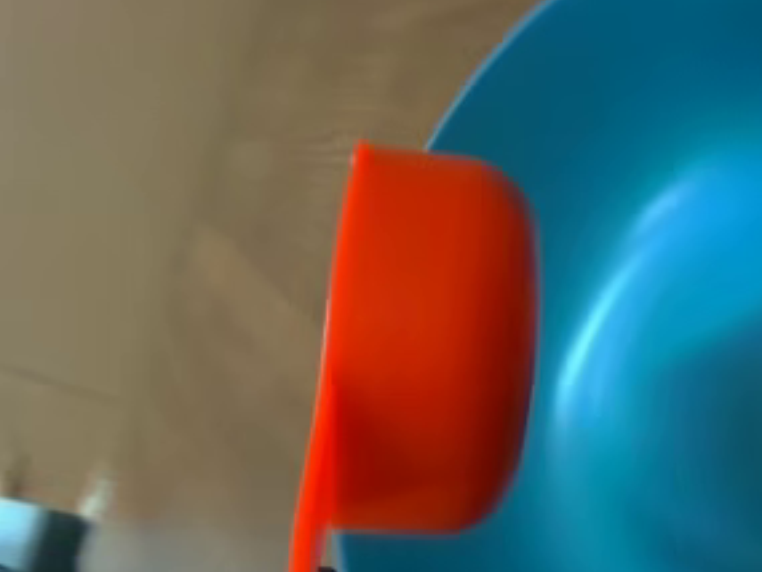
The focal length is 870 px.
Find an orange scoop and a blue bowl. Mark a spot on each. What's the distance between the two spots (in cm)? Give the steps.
Orange scoop: at (429, 300), depth ≈ 11.1 cm
Blue bowl: at (701, 108), depth ≈ 21.0 cm
Offset across the image ≈ 9.4 cm
Depth offset = 21.0 − 11.1 = 9.9 cm
Distance = √(offset across the image² + depth offset²) = √(9.4² + 9.9²) = 13.7 cm
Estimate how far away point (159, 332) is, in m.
0.932
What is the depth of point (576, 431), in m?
0.244
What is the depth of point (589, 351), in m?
0.246
